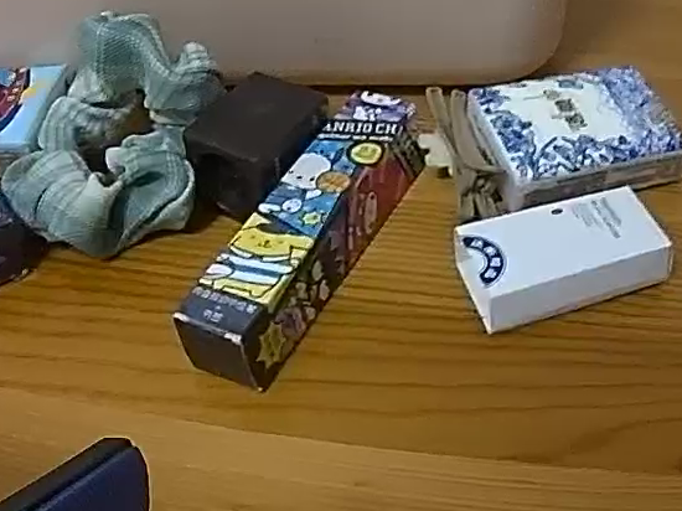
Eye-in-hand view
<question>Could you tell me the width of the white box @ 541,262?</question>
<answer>3.3 cm</answer>
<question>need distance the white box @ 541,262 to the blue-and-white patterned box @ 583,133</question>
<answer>5.4 cm</answer>
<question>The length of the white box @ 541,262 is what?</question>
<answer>6.2 cm</answer>
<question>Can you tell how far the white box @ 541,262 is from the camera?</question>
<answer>27.0 cm</answer>
